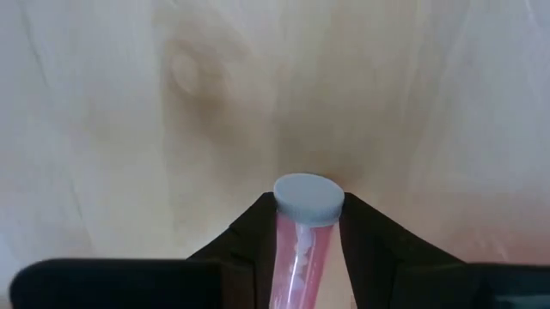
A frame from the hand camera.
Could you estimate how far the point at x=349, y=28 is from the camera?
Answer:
9 centimetres
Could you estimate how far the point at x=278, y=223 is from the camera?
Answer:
10 centimetres
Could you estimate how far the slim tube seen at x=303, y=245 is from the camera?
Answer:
10 centimetres
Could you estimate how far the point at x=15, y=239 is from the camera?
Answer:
14 centimetres
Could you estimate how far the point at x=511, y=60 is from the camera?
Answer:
10 centimetres
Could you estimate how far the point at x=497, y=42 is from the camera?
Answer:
9 centimetres
